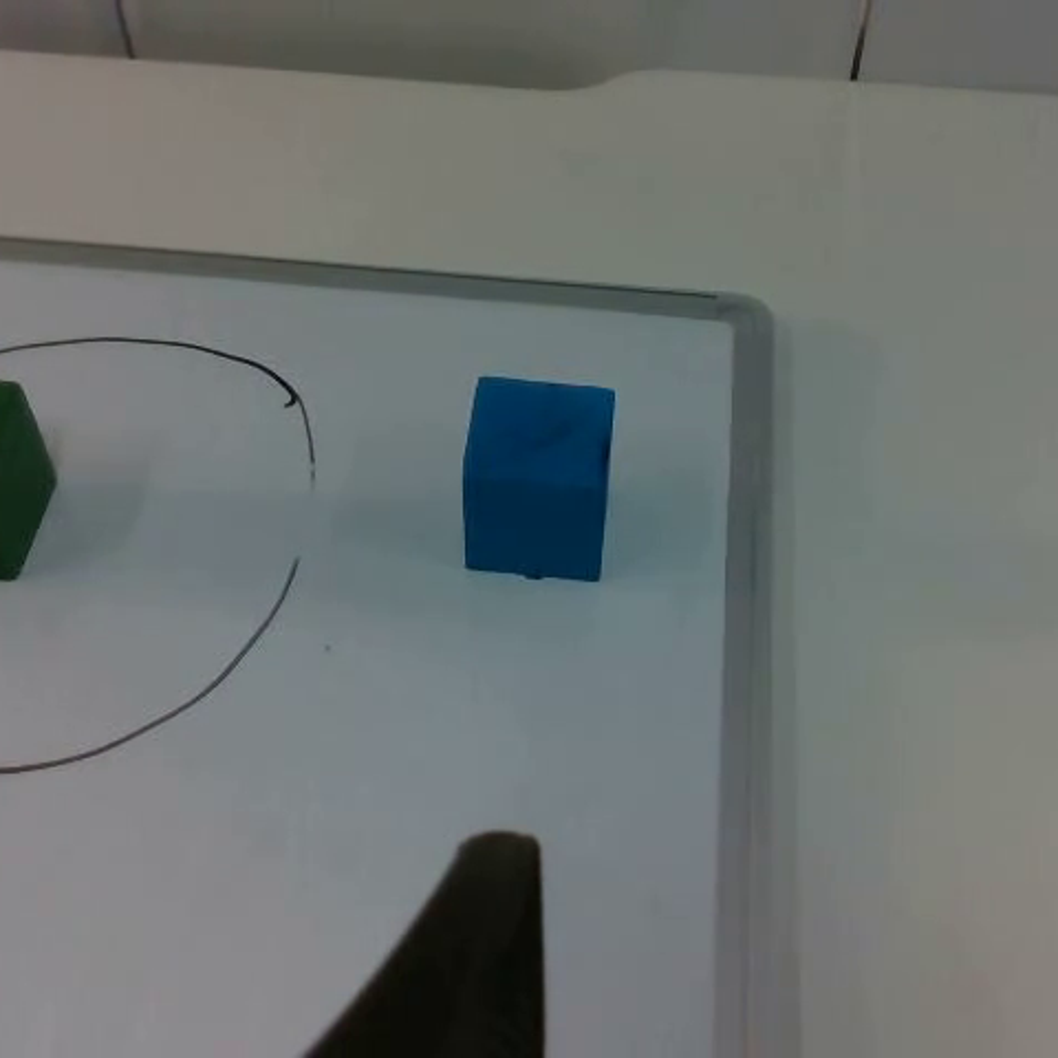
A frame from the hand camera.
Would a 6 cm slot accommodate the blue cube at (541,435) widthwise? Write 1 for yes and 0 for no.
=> 1
